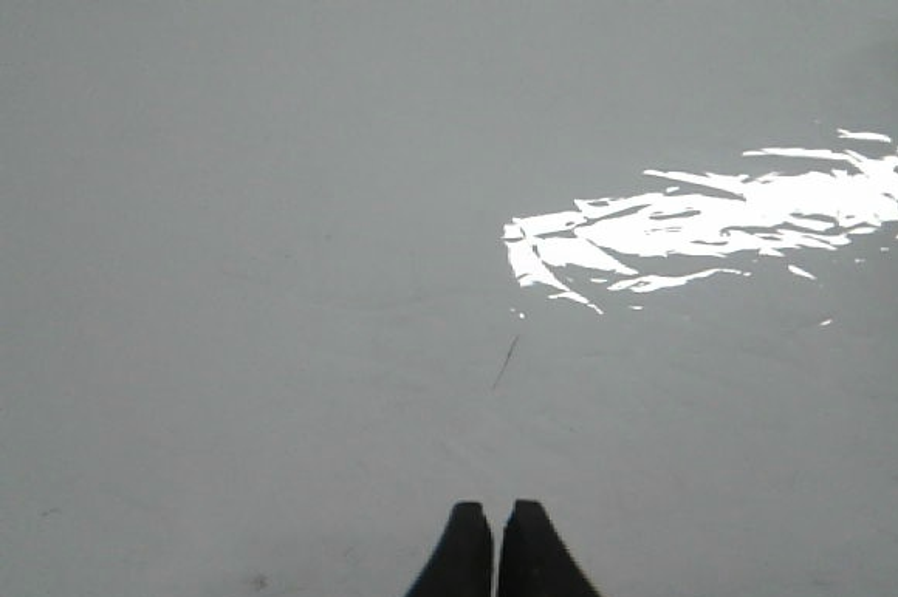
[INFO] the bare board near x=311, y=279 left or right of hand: left
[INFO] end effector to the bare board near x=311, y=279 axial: 12 cm
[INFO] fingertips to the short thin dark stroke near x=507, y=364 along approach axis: 10 cm
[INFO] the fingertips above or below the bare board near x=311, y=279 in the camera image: below
